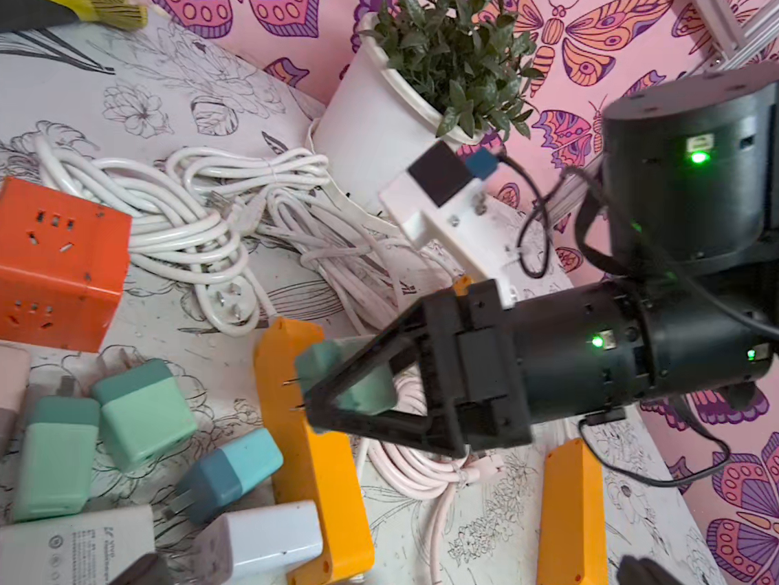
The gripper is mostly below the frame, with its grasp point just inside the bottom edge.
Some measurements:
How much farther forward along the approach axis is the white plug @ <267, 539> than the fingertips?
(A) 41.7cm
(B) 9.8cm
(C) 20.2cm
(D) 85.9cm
B
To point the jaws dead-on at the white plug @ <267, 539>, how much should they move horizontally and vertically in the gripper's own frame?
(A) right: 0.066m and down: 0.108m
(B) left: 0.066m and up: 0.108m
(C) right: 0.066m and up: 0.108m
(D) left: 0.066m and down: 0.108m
D
